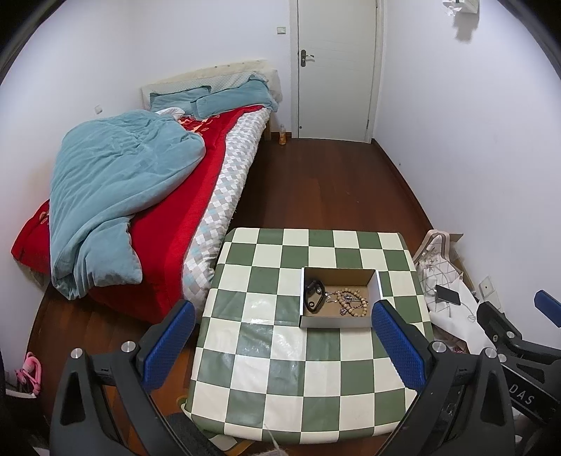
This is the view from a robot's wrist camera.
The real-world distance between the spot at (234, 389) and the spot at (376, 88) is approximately 2.51m.
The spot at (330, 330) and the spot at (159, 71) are 2.71m apart.
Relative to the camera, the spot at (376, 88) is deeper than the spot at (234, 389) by 1.33m.
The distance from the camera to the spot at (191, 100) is 1.65m.
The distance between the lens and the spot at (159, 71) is 1.52m.
